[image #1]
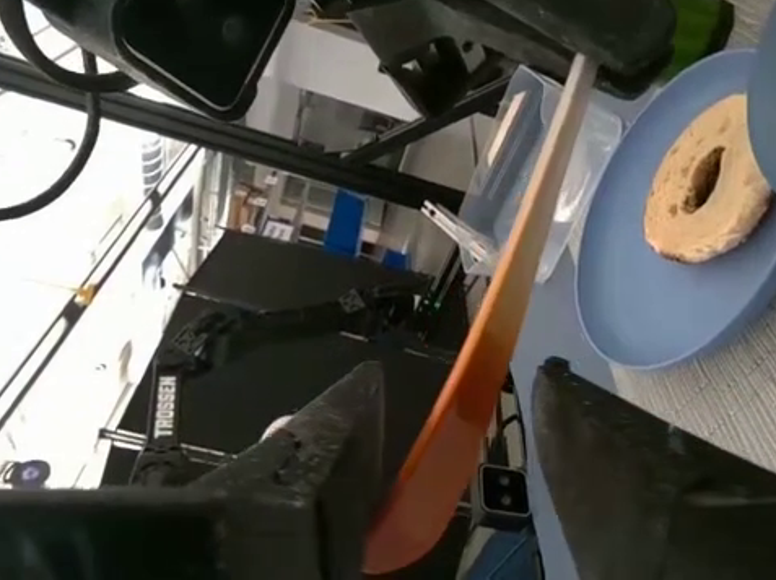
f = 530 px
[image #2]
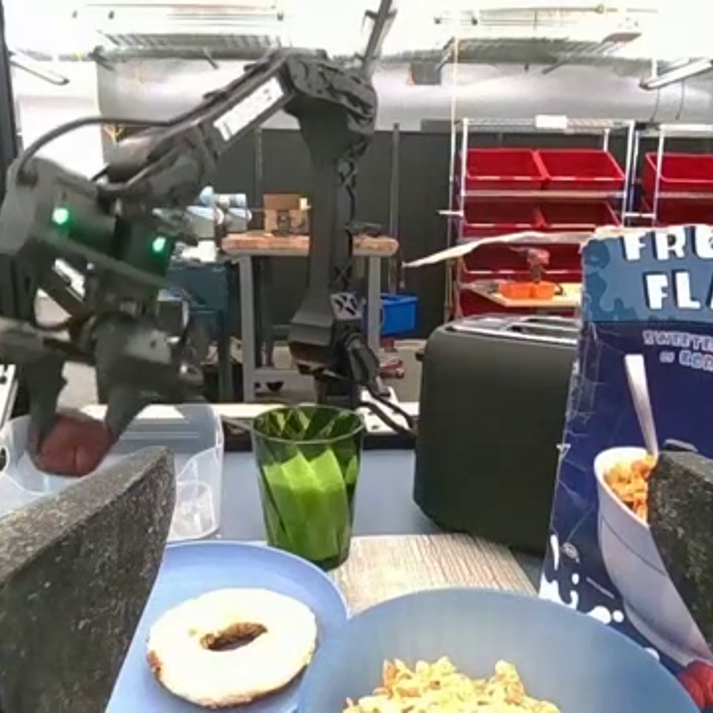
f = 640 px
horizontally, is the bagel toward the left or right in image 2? Left.
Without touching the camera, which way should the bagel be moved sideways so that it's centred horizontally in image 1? Left.
